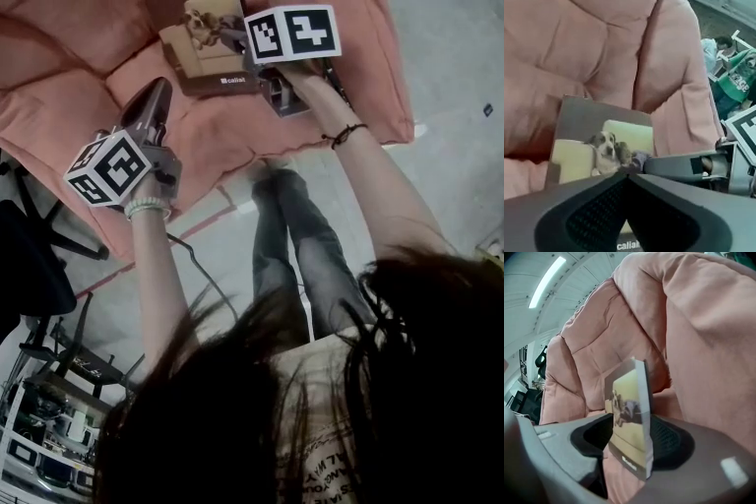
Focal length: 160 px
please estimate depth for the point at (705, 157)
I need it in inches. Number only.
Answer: 8.0
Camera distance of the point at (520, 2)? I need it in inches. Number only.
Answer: 6.2
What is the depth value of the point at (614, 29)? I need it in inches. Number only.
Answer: 11.8
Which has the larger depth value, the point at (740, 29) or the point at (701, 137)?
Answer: point at (740, 29)
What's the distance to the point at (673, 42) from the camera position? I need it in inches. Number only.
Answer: 14.2
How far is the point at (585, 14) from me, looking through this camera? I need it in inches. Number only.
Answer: 9.7
